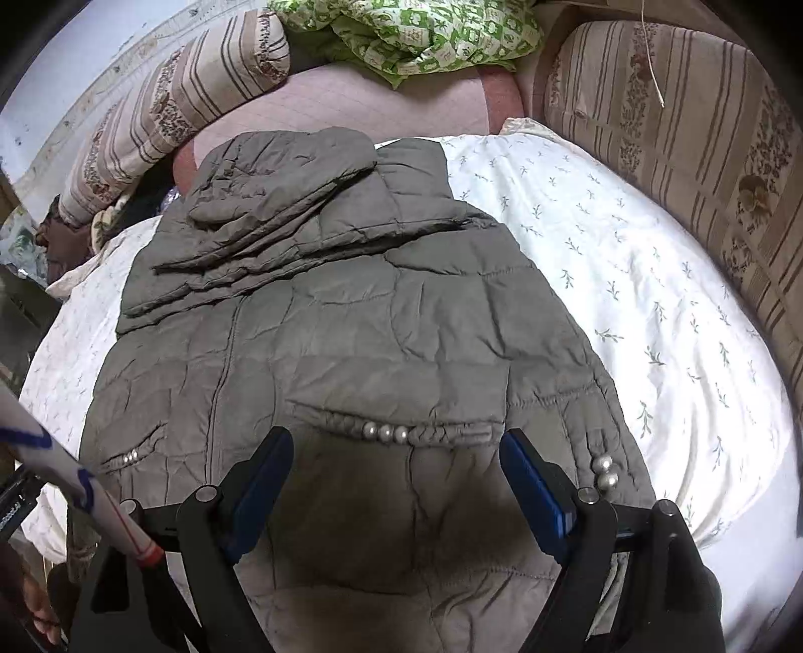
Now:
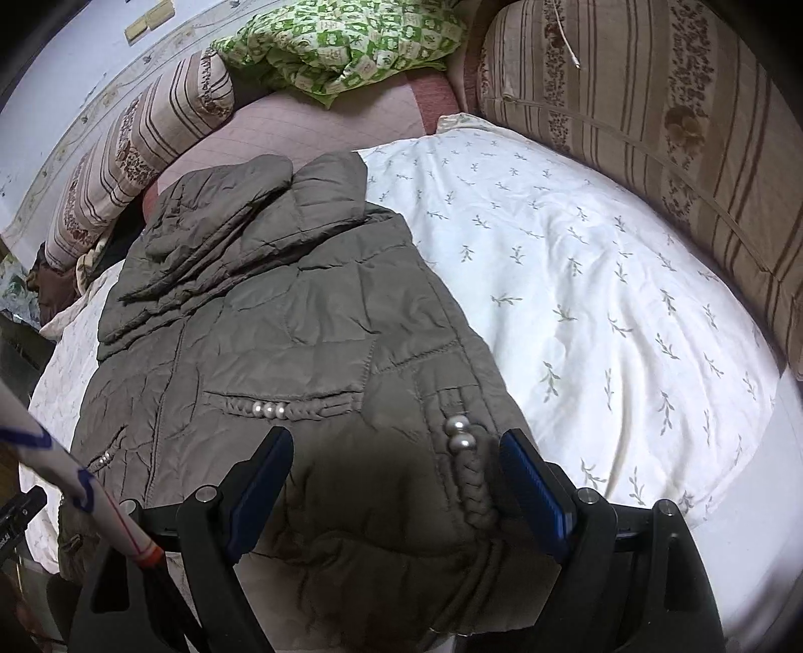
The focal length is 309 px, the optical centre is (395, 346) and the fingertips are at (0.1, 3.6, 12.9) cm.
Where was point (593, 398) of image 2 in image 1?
[676, 438]
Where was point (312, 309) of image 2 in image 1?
[429, 319]
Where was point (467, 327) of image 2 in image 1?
[602, 367]
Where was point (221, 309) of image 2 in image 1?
[291, 296]
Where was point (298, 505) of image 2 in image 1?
[430, 540]
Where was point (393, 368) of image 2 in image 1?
[536, 402]
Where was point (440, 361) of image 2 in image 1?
[585, 401]
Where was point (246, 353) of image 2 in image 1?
[346, 360]
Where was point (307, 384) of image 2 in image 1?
[434, 407]
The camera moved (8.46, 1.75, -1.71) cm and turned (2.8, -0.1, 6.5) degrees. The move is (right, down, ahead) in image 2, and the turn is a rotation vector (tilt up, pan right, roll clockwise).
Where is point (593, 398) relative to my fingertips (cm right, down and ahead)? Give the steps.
In image 1: (676, 438)
Lens distortion: too large to triangulate
Depth by eye ≈ 16.1 cm
Right of the camera ≈ 12.3 cm
Down from the camera ≈ 3.2 cm
Offset = (right, down, depth) - fingertips = (12.3, 3.2, 16.1) - (0.1, 3.6, 12.9) = (12.2, -0.4, 3.2) cm
Between the fingers? no
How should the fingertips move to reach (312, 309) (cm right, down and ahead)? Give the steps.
In image 1: (429, 319)
Lens distortion: small
Without the rotation = (429, 319) rotated by (-2.8, 0.1, -6.5) degrees = (427, 330)
Shift in x = 427 - 312 = 115 px
Pixels from centre = 427 - 395 = 32 px
Depth = (focal length * move right - pixels from centre * move ahead) / shift = (309 * 8.46 - 32 * (-1.71)) / 115 = (2614.14 - (-54.72)) / 115 = 2668.86 / 115 = 23.2 cm
Right of the camera ≈ -6.4 cm
Down from the camera ≈ -2.9 cm
Offset = (right, down, depth) - fingertips = (-6.4, -2.9, 23.2) - (0.1, 3.6, 12.9) = (-6.5, -6.5, 10.3) cm
Between the fingers? no
